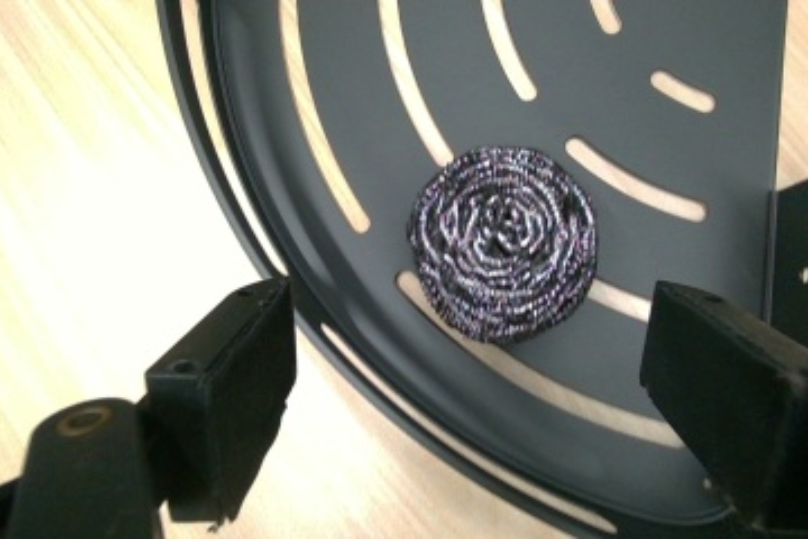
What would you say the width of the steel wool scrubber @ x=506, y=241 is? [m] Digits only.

0.056

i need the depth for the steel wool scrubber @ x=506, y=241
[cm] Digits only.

14.3

